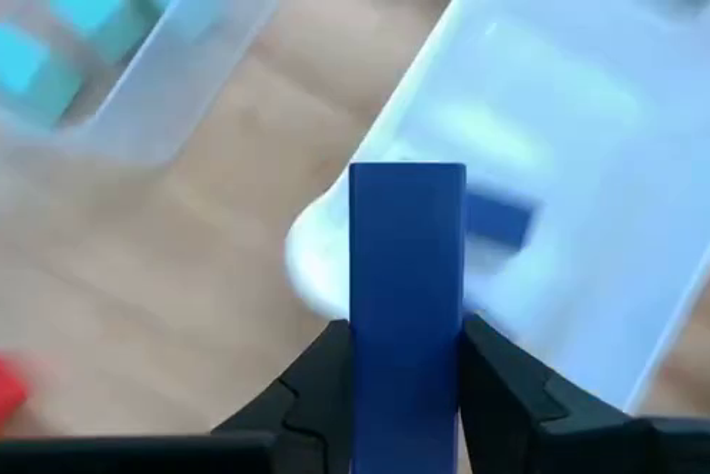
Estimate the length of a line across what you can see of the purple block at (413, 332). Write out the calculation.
True span: about 2.2 cm
Opposite edges: (351, 332), (458, 332)
Span in pixels = 458 - 351 = 107 px
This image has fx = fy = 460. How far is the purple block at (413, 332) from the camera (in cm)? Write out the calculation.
Distance = focal length * true span / span in pixels = 460 * 2.2 / 107 = 9.5 cm
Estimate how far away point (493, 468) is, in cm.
7.2
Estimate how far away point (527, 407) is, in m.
0.064
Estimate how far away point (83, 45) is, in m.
0.252
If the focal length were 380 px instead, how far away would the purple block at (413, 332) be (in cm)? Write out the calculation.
Distance = focal length * true span / span in pixels = 380 * 2.2 / 107 = 7.8 cm
